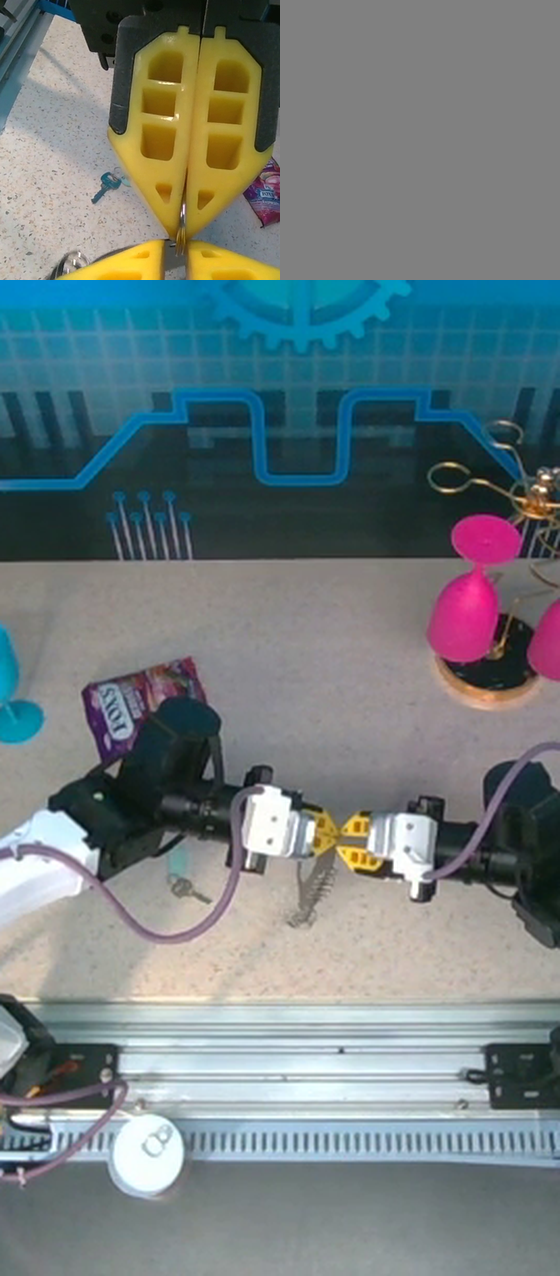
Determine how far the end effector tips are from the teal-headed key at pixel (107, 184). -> About 10.6 in
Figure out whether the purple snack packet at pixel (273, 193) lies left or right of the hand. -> Right
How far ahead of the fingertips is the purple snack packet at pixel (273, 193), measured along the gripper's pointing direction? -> About 12.0 in
